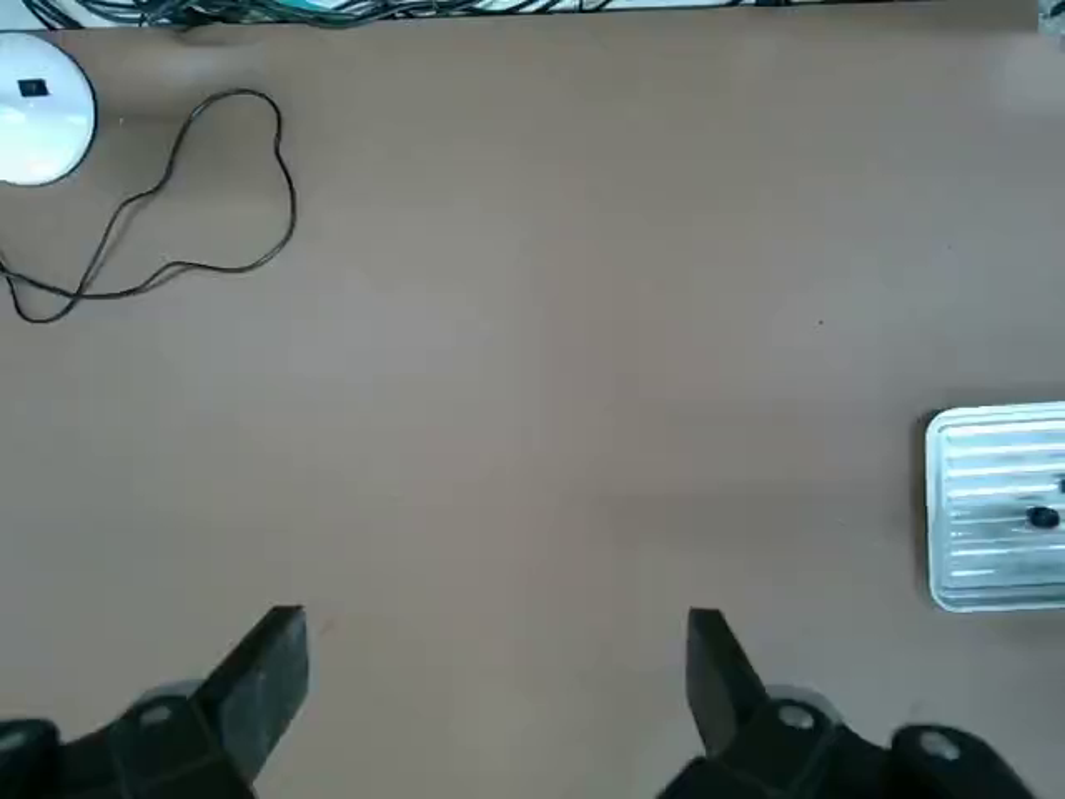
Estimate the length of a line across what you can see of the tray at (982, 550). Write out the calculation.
Real size ≈ 20.1 cm
Edge pixels: (993, 405), (993, 611)
Apparent size = 611 − 405 = 206 px
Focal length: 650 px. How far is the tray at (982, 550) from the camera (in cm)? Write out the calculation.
Distance = focal length × real size / apparent size = 650 × 20.1 / 206 = 63.4 cm
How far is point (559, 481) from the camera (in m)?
0.641
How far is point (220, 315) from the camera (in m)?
0.644
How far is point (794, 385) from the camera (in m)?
0.629
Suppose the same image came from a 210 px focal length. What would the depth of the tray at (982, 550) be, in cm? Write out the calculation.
Distance = focal length × real size / apparent size = 210 × 20.1 / 206 = 20.5 cm
